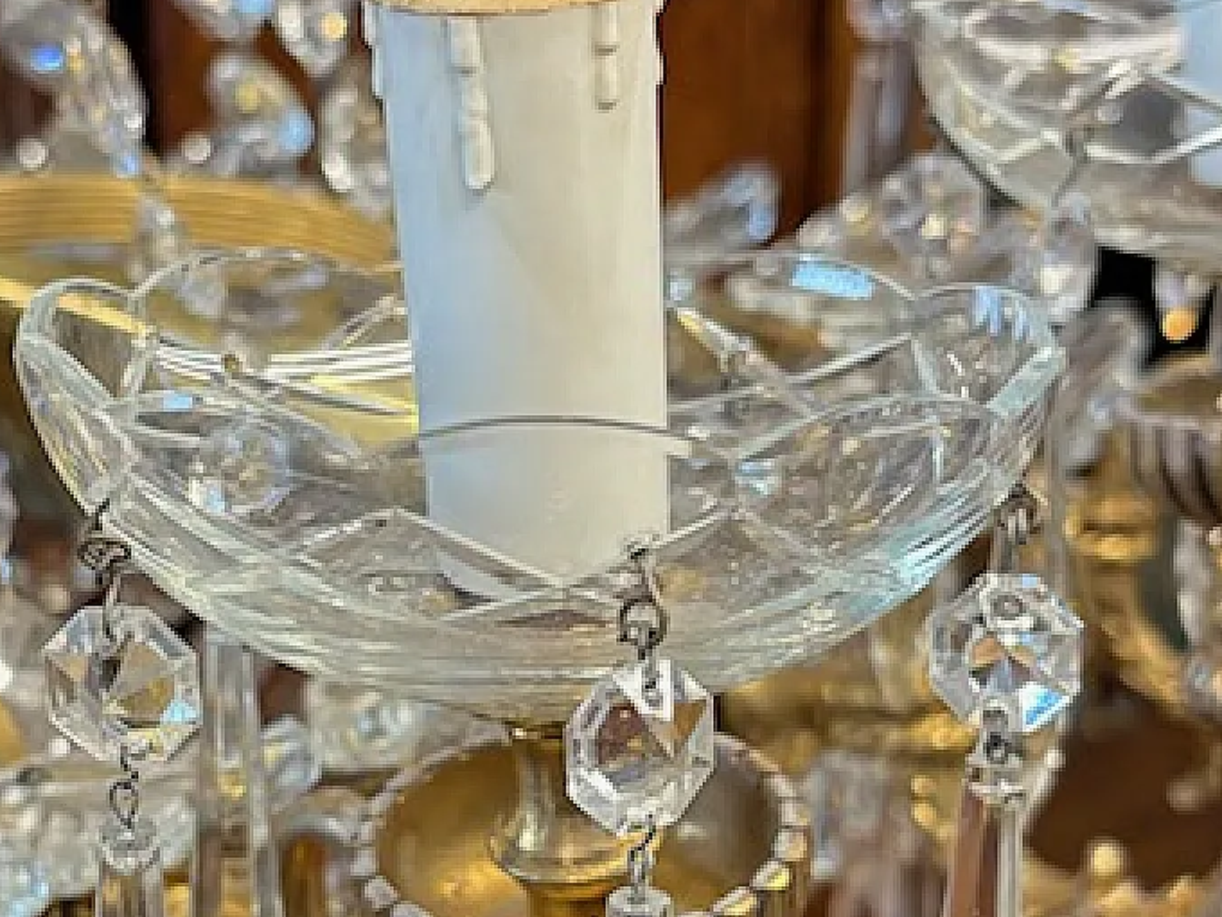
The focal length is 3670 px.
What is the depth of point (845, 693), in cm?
52.6
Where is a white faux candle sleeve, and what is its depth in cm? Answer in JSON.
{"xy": [529, 243], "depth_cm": 34.9}
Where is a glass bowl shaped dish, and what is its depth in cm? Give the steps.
Position in the image: (469, 617)
Edges: (65, 479), (1003, 488)
Span in pixels = √((1003 − 65)² + (488 − 479)²) = 938 px
Real span ≈ 9.1 cm
Distance = focal length × real span ÷ span in pixels = 3670 × 9.1 ÷ 938 = 35.6 cm
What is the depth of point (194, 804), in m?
0.434
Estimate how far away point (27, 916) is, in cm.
43.8
